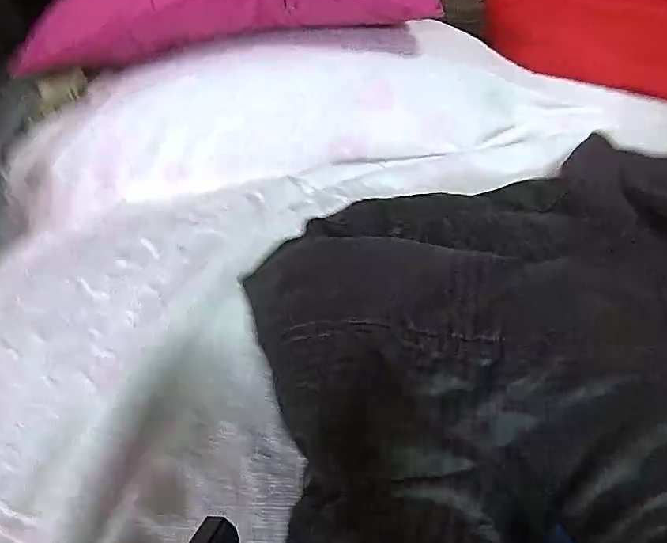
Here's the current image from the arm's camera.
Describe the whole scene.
A dark piece of clothing lies on a rumpled white cover that looks like bedding. A pink cushion or pillow is at the top left, and something bright red is in the top right corner. Parts of the picture are blurry.
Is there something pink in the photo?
Yes, there is something pink at the top of the photo.
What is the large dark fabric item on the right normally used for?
Wearing as clothing.
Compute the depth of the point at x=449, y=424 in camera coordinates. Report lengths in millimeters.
From the lens, the point at x=449, y=424 is about 129 mm away.
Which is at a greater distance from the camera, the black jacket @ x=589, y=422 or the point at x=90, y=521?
When the black jacket @ x=589, y=422 and the point at x=90, y=521 are compared by camera distance, the farther is the point at x=90, y=521.
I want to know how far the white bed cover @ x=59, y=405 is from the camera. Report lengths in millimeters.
The white bed cover @ x=59, y=405 lies at roughly 216 mm from the camera.
